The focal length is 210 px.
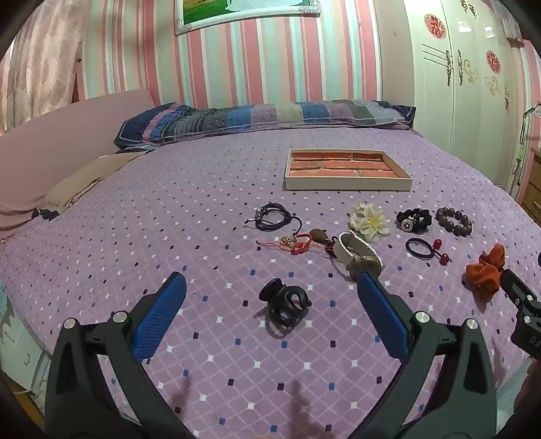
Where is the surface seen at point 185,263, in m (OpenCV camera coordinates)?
(-0.131, 0.075, 0.301)

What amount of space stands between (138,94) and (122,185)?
150.5 cm

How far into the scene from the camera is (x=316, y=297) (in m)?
0.24

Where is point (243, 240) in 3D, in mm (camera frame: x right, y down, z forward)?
(-44, 42, 340)

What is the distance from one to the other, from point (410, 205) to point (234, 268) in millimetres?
394

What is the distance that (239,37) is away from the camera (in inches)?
53.25

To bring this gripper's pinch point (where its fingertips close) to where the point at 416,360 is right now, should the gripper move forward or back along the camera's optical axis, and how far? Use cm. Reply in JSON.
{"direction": "back", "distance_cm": 8.9}

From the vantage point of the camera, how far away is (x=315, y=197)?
465 millimetres

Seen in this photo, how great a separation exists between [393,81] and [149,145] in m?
1.97

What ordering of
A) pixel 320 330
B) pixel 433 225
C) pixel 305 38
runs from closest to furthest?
pixel 320 330, pixel 433 225, pixel 305 38

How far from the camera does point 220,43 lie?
4.555ft

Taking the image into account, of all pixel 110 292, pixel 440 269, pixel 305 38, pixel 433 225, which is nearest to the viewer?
pixel 440 269

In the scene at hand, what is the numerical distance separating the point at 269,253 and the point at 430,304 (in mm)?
245

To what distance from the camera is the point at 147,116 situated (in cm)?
138.2

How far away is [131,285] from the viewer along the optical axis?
263 millimetres

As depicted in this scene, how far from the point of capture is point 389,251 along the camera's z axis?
0.934 feet

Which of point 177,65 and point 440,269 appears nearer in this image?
point 440,269

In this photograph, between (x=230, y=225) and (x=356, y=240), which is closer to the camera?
(x=356, y=240)

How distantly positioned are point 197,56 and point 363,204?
6.648 ft

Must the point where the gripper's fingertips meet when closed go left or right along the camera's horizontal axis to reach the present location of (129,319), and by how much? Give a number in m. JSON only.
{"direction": "left", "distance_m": 0.056}

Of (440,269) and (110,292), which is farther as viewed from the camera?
(110,292)

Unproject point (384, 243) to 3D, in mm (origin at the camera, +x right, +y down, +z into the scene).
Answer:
(185, 46, 301)

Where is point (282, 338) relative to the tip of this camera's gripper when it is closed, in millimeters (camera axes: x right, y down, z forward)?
(14, 102, 72)

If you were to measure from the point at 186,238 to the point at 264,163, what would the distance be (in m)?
0.40

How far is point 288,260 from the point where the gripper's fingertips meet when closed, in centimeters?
17.2

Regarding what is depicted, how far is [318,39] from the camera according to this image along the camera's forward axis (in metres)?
1.32

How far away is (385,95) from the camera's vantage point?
56.24 inches
